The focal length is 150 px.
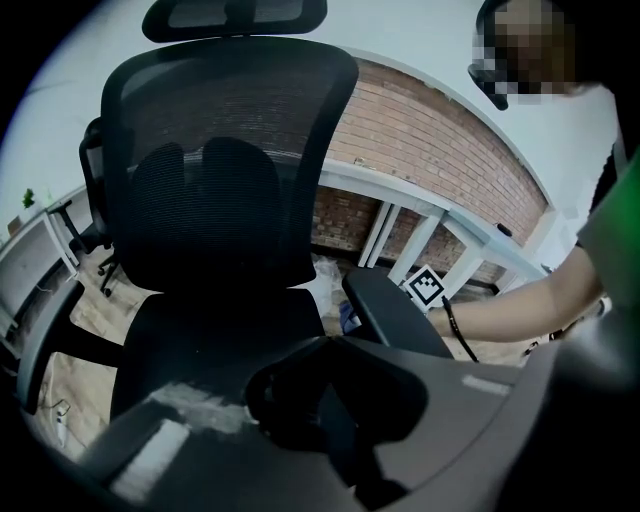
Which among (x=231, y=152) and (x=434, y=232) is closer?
(x=231, y=152)

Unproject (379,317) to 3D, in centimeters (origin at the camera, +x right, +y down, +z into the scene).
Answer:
(6.3, 6.2, 16.4)

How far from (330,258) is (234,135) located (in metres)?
1.127

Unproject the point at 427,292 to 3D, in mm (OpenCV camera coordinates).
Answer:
(175, 48, 227)

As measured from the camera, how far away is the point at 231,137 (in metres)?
0.177

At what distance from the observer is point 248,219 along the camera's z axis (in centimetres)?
25.5

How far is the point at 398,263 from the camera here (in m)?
0.633

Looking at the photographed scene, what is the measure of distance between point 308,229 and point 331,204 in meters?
0.797

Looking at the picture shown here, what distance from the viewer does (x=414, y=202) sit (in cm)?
43.2

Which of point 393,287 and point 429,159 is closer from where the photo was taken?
point 393,287

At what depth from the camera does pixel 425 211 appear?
447 mm

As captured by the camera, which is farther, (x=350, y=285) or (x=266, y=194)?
(x=266, y=194)

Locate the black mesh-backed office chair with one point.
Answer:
[225, 201]

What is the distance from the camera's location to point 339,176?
0.407 metres

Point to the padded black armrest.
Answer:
(392, 319)

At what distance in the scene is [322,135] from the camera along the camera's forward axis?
213 mm

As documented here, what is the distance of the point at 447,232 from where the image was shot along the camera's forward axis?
1.055 meters

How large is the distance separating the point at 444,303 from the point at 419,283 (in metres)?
0.084

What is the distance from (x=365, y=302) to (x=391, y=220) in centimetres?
96.5
